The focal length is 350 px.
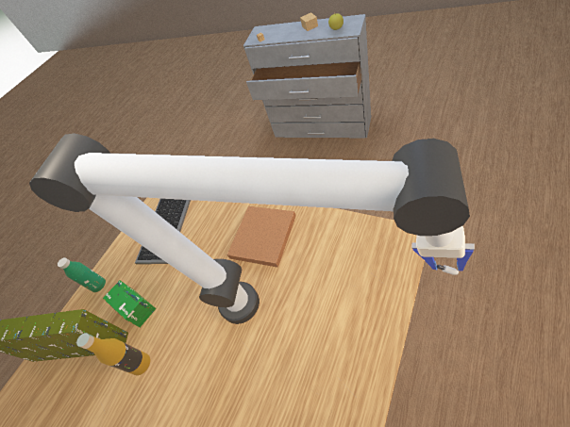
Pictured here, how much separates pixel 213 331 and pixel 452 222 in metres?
0.75

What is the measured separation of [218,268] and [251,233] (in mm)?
290

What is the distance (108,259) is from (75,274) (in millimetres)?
165

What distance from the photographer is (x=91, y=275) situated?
111.3 centimetres

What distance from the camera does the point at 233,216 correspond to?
1207 mm

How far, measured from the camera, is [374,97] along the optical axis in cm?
262.3

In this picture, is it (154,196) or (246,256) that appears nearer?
(154,196)

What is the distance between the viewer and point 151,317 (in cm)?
105.1

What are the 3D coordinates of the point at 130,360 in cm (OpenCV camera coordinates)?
(-39.6, 37.8, 89.5)

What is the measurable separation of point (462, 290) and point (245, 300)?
118.7 cm

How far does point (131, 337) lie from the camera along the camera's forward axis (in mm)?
1026

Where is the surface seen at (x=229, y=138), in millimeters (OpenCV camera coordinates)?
(-439, -602, 2758)

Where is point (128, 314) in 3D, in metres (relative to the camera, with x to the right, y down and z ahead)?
(-0.442, 0.286, 0.986)

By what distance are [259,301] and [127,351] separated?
0.36m

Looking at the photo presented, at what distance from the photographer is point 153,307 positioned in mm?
1051

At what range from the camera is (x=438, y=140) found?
44.6cm

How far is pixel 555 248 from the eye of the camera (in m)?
1.66

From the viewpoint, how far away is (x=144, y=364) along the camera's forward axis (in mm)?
945

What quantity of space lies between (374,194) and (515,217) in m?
1.74
